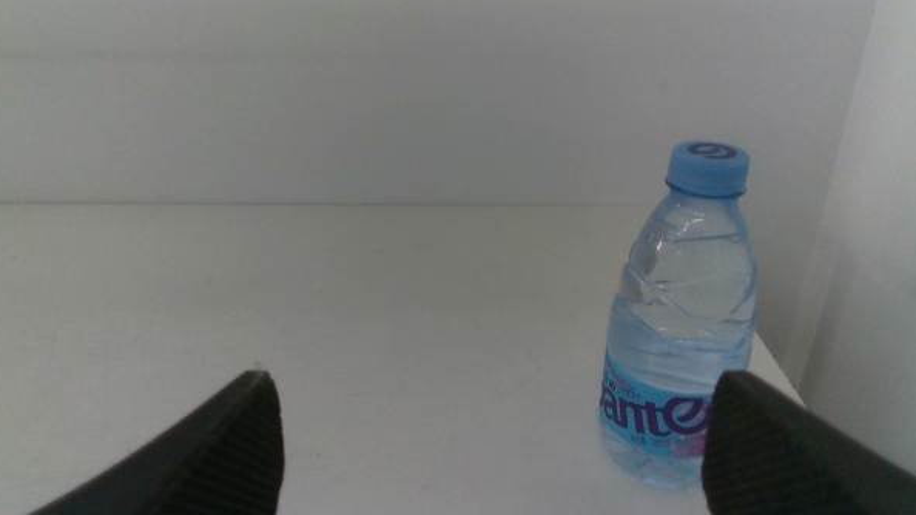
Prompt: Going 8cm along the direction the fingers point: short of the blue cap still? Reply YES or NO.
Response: YES

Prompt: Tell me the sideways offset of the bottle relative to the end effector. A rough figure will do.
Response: Right 9cm

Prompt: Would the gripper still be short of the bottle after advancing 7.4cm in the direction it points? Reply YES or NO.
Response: YES

